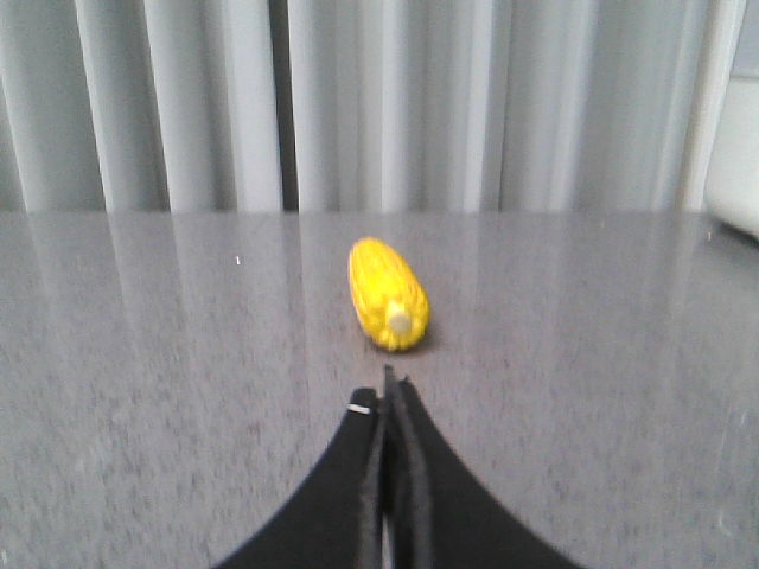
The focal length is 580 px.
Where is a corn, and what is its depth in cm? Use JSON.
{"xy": [388, 293], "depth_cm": 39.4}
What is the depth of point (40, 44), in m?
0.730
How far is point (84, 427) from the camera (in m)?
0.322
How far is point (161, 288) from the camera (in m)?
0.518
